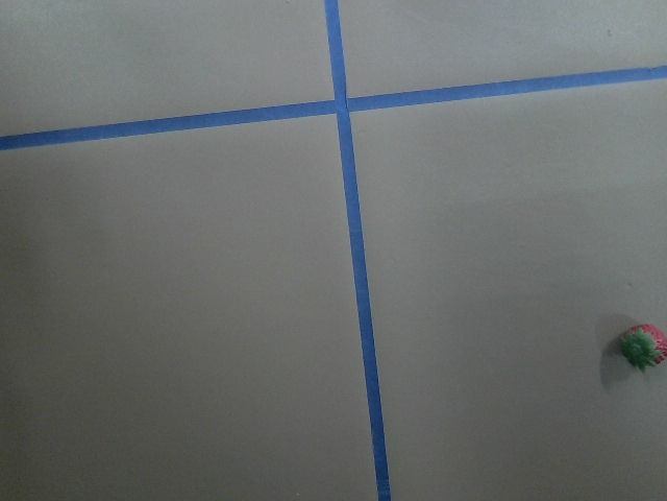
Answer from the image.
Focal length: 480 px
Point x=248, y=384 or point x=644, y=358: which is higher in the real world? point x=644, y=358
